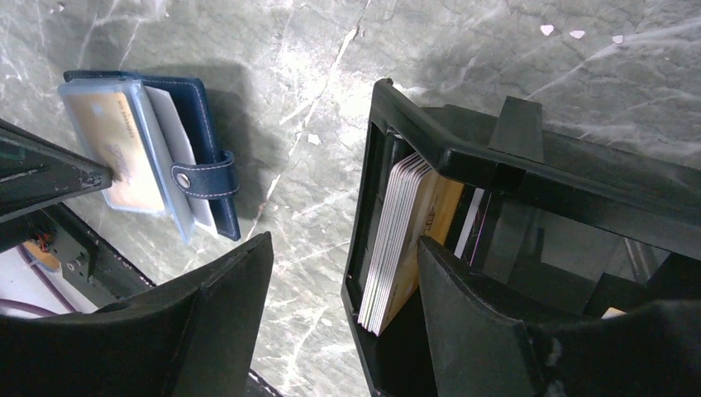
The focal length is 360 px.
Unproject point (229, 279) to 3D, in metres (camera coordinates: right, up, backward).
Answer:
(-0.035, -0.023, -0.097)

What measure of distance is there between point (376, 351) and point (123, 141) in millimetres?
217

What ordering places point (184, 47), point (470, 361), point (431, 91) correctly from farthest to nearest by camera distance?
point (184, 47) → point (431, 91) → point (470, 361)

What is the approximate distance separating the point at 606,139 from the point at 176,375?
166 millimetres

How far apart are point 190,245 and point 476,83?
25.8cm

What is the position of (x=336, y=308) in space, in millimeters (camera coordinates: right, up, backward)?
(-14, -81, -258)

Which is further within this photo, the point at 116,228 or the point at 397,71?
the point at 116,228

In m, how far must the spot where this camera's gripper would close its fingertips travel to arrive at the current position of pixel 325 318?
0.14

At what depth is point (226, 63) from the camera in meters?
0.20

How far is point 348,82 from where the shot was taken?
0.18 meters

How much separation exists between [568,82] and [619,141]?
0.03m

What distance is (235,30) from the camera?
0.19 m

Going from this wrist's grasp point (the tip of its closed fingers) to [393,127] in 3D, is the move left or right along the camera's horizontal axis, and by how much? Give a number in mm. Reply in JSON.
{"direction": "right", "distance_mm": 18}

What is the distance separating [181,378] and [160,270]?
314 mm

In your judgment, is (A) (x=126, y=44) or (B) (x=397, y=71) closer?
(B) (x=397, y=71)

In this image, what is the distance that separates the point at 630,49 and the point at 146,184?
0.28 metres

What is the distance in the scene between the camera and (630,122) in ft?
0.45

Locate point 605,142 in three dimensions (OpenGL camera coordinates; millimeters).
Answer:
(101, 22, -145)

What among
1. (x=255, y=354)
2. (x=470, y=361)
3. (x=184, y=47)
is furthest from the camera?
(x=255, y=354)

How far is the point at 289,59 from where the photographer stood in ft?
0.62

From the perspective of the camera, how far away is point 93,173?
24.8 centimetres

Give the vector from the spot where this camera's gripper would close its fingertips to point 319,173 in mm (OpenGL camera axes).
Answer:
(-16, 33, -63)

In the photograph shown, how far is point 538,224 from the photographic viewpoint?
0.16 meters

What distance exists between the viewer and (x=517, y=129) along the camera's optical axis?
0.11 meters

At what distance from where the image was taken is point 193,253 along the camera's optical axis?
0.31 m

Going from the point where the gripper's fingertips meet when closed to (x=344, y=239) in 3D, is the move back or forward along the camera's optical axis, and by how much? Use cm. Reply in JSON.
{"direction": "forward", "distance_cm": 7.6}

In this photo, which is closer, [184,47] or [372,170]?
[372,170]
